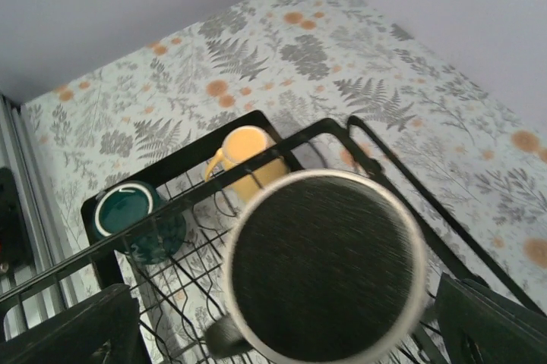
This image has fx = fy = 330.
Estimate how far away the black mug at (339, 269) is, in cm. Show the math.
Physical size: about 7.7 cm
Edges: (224, 259), (425, 278)
Apparent size = sqrt((425 - 224)^2 + (278 - 259)^2) = 202 px
Depth = focal length * physical size / apparent size = 330 * 7.7 / 202 = 12.6 cm
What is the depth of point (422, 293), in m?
0.111
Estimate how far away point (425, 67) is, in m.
0.594
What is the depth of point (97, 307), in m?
0.078
